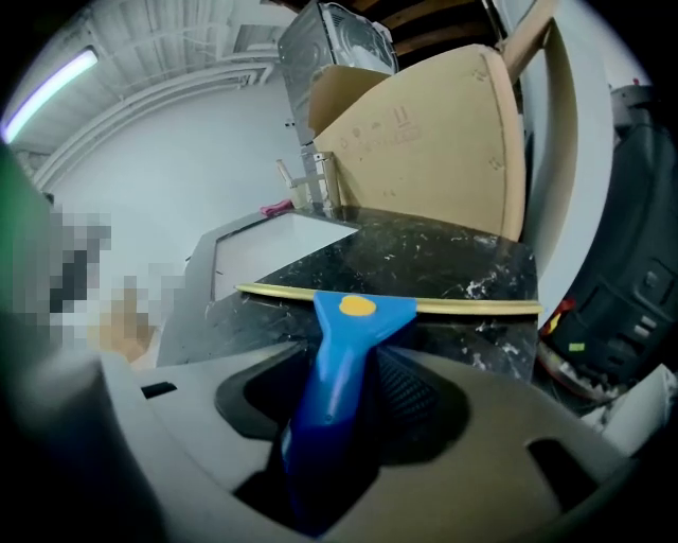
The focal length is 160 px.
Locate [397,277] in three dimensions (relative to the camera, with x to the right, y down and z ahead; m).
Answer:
(0.066, 0.011, 0.172)

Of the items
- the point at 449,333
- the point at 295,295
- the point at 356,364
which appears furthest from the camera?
the point at 295,295

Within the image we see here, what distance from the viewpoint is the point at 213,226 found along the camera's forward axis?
1767 millimetres

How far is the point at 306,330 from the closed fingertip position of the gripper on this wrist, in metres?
0.035

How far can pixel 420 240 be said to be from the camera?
23.4 cm

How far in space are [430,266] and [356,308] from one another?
12.3cm

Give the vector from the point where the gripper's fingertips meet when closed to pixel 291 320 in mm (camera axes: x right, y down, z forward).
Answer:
(-39, -2, 40)

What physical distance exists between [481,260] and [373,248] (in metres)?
0.151

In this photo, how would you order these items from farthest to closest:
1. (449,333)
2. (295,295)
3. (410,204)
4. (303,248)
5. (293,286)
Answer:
(410,204) > (303,248) > (293,286) > (295,295) > (449,333)

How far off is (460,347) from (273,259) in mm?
280

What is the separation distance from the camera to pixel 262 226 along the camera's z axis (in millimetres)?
525

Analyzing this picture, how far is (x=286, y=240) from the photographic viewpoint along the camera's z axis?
345mm

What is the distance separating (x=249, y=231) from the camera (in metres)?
0.496

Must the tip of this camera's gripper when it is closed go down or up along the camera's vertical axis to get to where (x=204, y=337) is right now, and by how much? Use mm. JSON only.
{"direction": "down", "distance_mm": 25}

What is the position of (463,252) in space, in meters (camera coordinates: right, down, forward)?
(0.171, -0.020, 0.186)

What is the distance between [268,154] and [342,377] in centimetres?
264.1

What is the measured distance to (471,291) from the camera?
0.132 metres

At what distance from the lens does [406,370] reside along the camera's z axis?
0.065 meters

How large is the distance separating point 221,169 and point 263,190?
0.633 m

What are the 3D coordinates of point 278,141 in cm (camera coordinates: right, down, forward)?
(-88.4, -182.7, 187.5)

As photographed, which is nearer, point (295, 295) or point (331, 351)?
point (331, 351)

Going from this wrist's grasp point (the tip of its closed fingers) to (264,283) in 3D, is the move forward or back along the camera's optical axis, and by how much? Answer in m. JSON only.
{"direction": "forward", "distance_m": 0.099}

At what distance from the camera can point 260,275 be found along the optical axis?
0.229 meters

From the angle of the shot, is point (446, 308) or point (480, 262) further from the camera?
point (480, 262)

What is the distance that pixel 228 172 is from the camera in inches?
64.77
